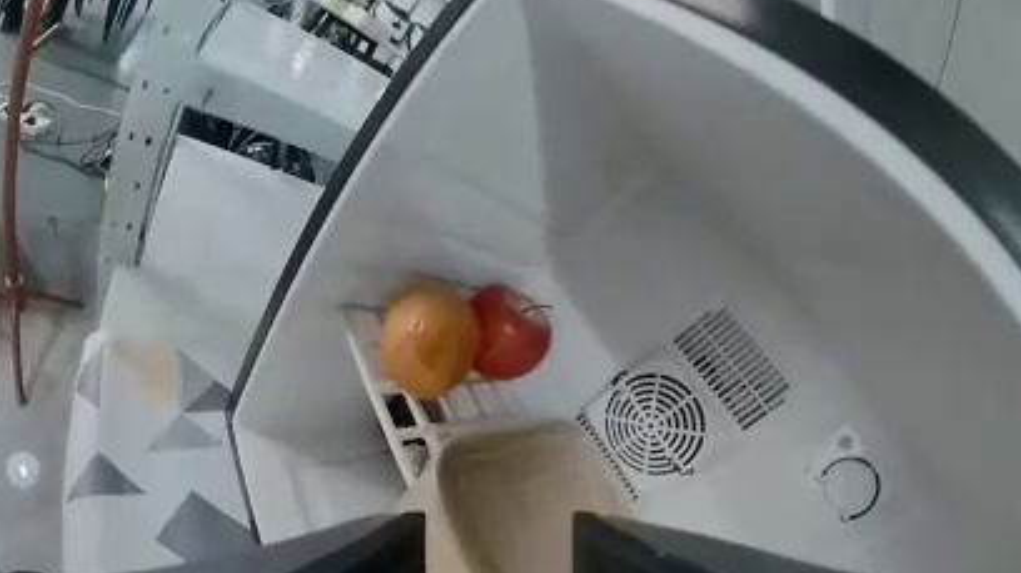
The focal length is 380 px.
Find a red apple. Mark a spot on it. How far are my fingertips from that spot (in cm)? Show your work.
Where the fingertips would meet: pixel (476, 511), depth ≈ 10.7 cm
Red apple: pixel (506, 334), depth ≈ 29.4 cm
Ahead = object depth - fingertip depth = 29.4 - 10.7 = 18.7 cm
Right of the fingertips ≈ 1.2 cm
Down from the fingertips ≈ -5.3 cm
Total distance = sqrt(ahead^2 + right^2 + down^2) = sqrt(18.7^2 + 1.2^2 + (-5.3)^2) = 19.5 cm
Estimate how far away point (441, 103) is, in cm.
18.3
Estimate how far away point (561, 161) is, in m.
0.256
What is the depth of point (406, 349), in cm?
22.6
